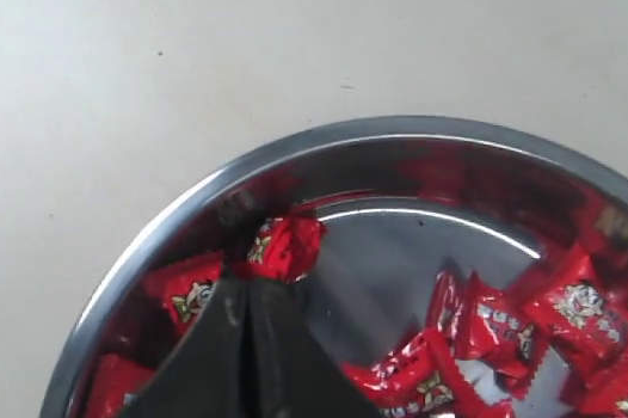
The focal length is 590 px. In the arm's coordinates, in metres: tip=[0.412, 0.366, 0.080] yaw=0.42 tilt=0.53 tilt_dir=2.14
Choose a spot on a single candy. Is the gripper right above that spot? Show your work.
Single candy: at (283, 246)
Going straight down, the gripper lands at: (268, 297)
Error right in the picture: about 0.006 m
Error up in the picture: about 0.018 m
Picture right, in the arm's axes = (cos(yaw), sin(yaw)) = (cos(0.42), sin(0.42)) = (0.913, 0.408)
Picture up, in the arm's axes = (-sin(yaw), cos(yaw)) = (-0.408, 0.913)
Move = error right * picture right + error up * picture up = 0.006 * (0.913, 0.408) + 0.018 * (-0.408, 0.913) = (-0.002, 0.019) m
New position = tip + move = (0.412, 0.366) + (-0.002, 0.019) = (0.410, 0.385) m
Distance to move = sqrt((-0.002)^2 + 0.019^2) = 0.019 m
Lined up (within 0.02 m)? 0.019 < 0.02, so yes
